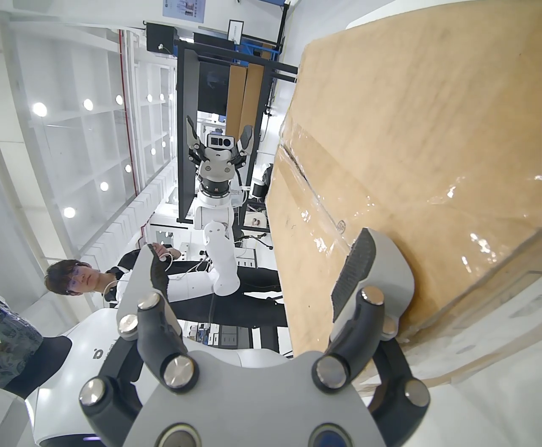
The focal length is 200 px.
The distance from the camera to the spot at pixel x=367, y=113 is 11.2 cm.
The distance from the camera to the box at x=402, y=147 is 8.8 cm.
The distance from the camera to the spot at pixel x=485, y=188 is 5.6 cm.
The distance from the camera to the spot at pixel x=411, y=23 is 8.4 cm.
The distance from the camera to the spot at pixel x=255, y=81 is 79.2 cm.
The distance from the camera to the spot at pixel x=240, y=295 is 96.3 cm.
